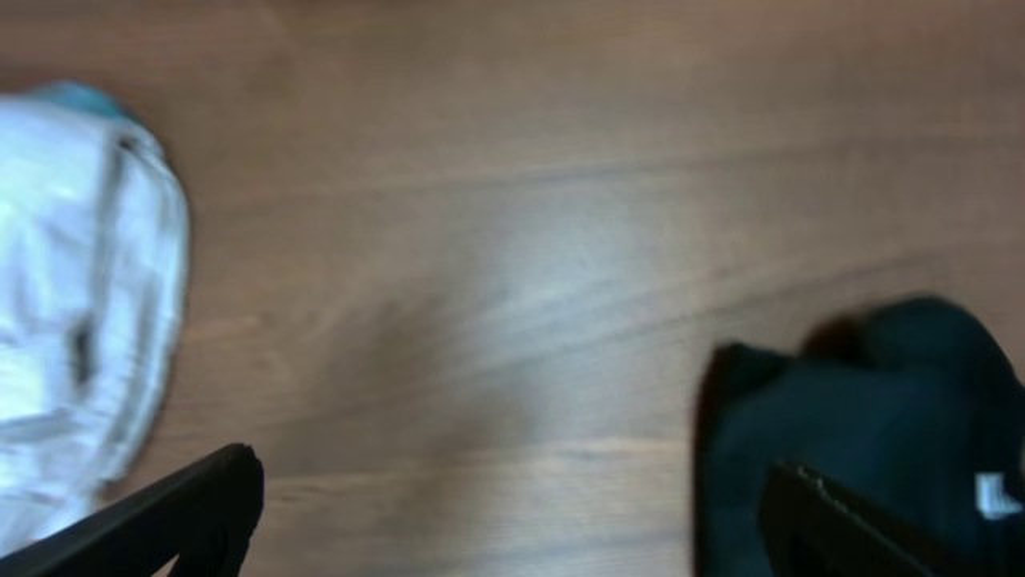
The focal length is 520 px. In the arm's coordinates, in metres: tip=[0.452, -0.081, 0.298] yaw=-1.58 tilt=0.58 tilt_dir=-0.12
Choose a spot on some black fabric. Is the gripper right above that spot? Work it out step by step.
Black fabric: at (899, 414)
Spot straight below the gripper: (483, 382)
Error right in the image: about 0.297 m
Error up in the image: about -0.018 m
Image right, in the arm's axes = (cos(yaw), sin(yaw)) = (cos(-1.58), sin(-1.58)) = (-0.009, -1.000)
Image up, in the arm's axes = (-sin(yaw), cos(yaw)) = (1.000, -0.009)
Move = error right * image right + error up * image up = 0.297 * (-0.009, -1.000) + (-0.018) * (1.000, -0.009) = (-0.021, -0.297) m
Goal = tip + move = (0.452, -0.081) + (-0.021, -0.297) = (0.431, -0.378) m
Distance to move = sqrt((-0.021)^2 + (-0.297)^2) = 0.298 m
Lined up (within 0.02 m)? 0.298 >= 0.02, so no
